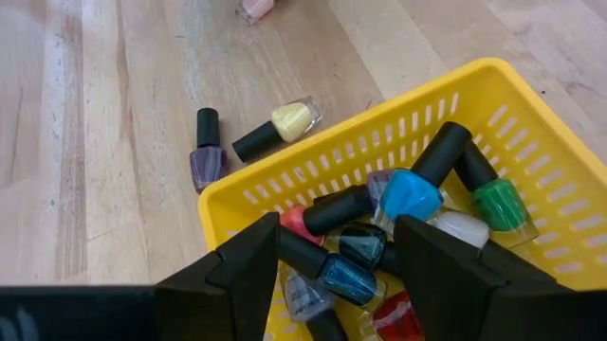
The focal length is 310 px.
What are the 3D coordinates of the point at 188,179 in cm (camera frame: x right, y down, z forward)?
(-8.3, 0.5, 21.7)

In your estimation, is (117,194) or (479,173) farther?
(117,194)

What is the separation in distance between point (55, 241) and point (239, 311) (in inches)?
9.27

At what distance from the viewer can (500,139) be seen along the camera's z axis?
0.475 ft

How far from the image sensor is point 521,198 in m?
0.14

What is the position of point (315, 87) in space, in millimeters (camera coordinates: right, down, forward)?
(7, -61, 221)

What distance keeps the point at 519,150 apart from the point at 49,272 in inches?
11.81

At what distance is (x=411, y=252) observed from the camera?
3.49 inches

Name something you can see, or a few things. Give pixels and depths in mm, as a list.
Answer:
- purple bottle [206,161]: 202 mm
- yellow basket [493,90]: 138 mm
- yellow bottle [292,119]: 198 mm

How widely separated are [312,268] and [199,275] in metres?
0.09

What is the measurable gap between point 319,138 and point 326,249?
55 mm

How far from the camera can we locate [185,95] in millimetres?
248

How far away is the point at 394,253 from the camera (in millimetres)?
143

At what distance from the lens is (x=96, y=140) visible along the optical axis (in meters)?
0.25

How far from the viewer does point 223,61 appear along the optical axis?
0.25m

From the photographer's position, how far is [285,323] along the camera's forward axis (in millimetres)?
149

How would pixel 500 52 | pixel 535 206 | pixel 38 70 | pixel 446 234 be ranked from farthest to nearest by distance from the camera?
pixel 38 70, pixel 500 52, pixel 535 206, pixel 446 234

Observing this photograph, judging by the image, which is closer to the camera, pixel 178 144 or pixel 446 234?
pixel 446 234
